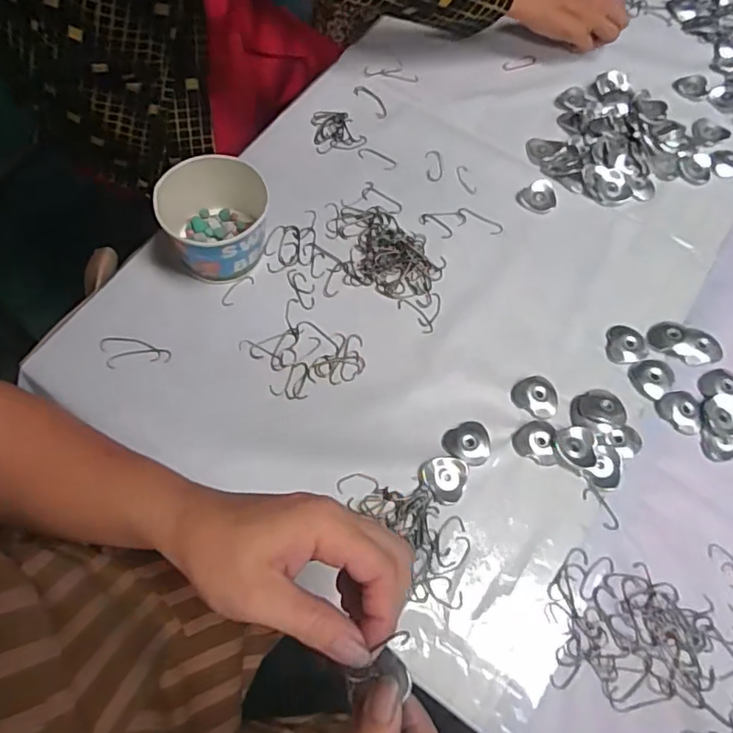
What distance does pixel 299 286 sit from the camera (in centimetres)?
52.8

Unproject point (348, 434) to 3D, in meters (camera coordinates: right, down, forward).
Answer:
(-0.016, 0.053, 0.476)

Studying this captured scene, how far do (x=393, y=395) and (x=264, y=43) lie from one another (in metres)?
0.560

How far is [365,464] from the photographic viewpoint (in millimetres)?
465

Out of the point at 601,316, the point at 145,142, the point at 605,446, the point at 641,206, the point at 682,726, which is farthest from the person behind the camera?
the point at 145,142

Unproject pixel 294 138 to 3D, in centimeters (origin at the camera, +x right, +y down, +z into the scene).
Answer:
(-7.8, -24.6, 60.2)

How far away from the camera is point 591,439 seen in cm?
48.2

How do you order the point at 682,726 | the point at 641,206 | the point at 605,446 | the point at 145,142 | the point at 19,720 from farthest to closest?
the point at 145,142
the point at 641,206
the point at 605,446
the point at 682,726
the point at 19,720

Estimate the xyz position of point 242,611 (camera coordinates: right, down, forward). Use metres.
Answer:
(-0.056, 0.109, 0.265)

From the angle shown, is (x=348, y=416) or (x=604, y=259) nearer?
(x=348, y=416)

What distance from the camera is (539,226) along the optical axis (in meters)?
0.572

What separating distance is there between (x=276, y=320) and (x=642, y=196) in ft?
1.278

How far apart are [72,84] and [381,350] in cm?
47.6

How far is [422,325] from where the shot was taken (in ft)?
1.708

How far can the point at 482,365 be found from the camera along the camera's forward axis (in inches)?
19.99

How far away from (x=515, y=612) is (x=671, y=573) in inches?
4.80

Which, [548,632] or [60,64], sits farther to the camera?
[60,64]

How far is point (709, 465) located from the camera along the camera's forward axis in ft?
1.596

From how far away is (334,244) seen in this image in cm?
55.0

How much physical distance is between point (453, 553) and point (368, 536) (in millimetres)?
181

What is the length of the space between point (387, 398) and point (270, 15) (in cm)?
58.1

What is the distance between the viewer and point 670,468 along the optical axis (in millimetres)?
483

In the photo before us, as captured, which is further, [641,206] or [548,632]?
[641,206]
